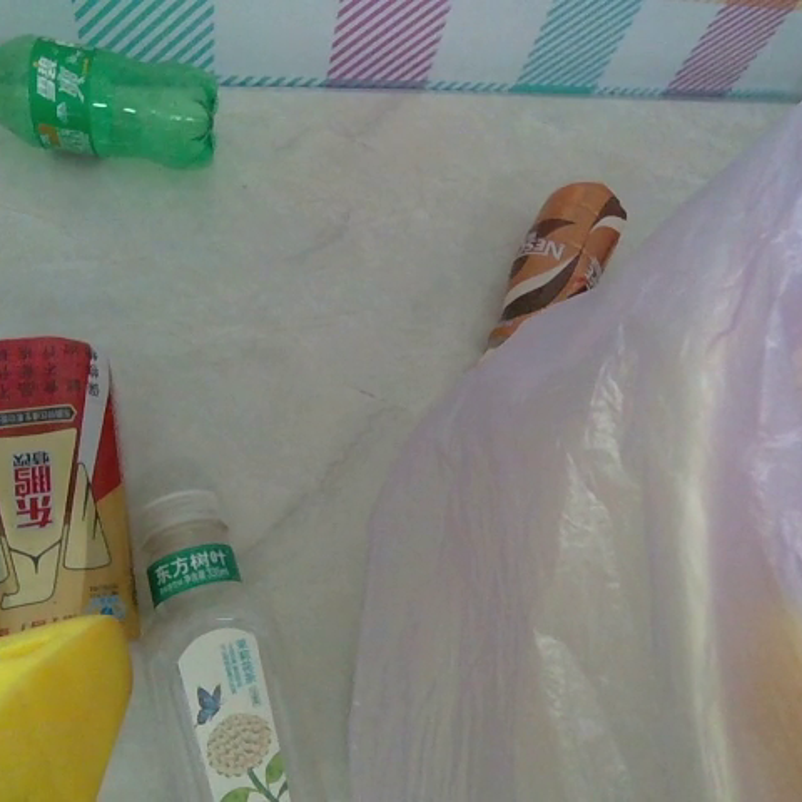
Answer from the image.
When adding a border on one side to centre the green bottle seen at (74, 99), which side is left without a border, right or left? right
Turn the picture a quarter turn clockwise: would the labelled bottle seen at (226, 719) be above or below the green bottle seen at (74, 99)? below
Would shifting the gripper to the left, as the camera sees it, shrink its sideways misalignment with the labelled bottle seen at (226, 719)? yes
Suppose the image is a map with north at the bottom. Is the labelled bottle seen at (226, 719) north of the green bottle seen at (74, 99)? yes
